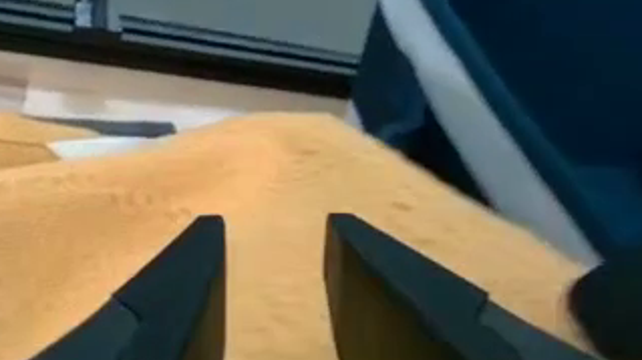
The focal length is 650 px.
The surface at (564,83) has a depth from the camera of 408 mm.
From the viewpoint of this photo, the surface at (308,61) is 413 mm away.
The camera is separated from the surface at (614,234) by 192 mm.
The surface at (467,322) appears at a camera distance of 72 mm.
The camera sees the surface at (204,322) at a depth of 72 mm.
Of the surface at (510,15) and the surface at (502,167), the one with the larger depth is the surface at (510,15).
